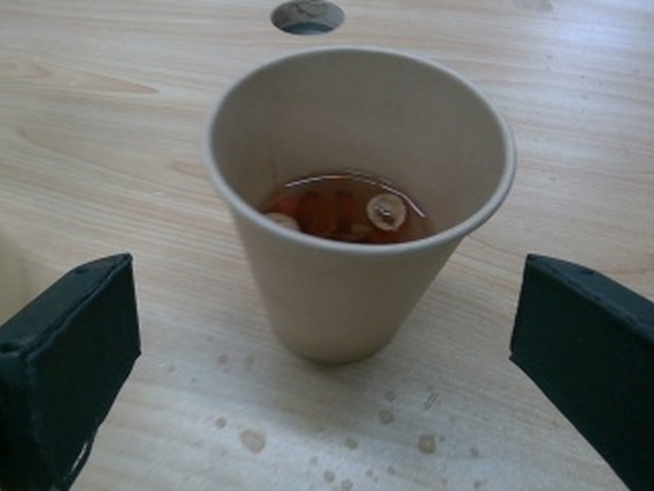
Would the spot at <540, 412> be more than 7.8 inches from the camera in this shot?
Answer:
No.
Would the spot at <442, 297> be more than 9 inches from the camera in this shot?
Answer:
No.
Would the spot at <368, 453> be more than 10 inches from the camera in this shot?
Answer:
No.
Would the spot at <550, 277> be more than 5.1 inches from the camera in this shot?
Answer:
No.
